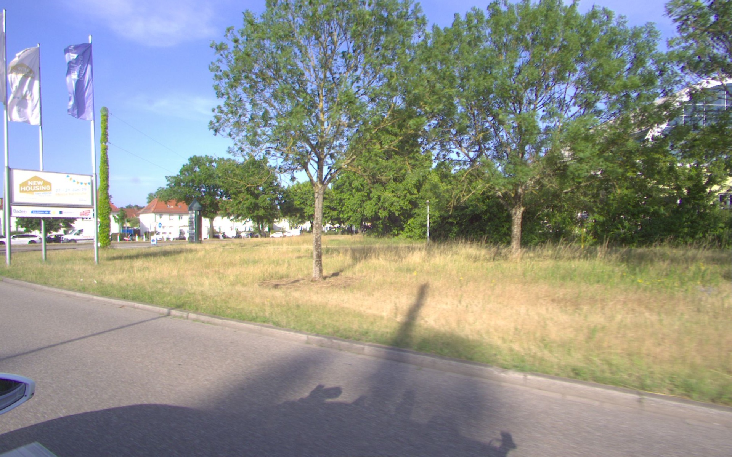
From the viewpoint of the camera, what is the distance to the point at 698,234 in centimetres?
2228

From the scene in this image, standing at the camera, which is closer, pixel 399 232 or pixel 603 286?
pixel 603 286

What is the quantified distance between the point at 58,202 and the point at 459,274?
19.1 meters

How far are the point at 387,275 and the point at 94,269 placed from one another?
42.8 feet

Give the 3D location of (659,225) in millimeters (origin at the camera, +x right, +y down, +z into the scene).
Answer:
(18020, -591, 23000)

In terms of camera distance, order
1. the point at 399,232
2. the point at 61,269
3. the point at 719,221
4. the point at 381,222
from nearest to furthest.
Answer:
the point at 61,269, the point at 719,221, the point at 399,232, the point at 381,222

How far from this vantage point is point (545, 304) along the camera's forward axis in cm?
776

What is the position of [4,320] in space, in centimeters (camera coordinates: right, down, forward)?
(-652, 147, 674)

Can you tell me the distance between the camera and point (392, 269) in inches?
532

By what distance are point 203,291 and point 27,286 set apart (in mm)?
6581

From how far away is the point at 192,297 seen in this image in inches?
341

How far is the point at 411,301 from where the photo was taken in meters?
8.60

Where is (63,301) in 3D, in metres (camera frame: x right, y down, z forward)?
(-7.14, 1.50, 8.83)

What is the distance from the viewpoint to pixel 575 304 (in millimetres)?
7688

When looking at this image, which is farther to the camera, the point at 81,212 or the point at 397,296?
the point at 81,212

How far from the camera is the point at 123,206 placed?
7666 cm

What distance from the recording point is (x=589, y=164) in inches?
477

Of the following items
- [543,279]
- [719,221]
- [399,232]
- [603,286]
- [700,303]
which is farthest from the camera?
[399,232]

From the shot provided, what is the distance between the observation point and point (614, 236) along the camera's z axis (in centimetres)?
2438

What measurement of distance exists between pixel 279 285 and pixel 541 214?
23.0 metres

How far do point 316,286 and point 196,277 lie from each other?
16.2 ft

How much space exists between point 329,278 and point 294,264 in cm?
528

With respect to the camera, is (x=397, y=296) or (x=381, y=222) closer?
(x=397, y=296)
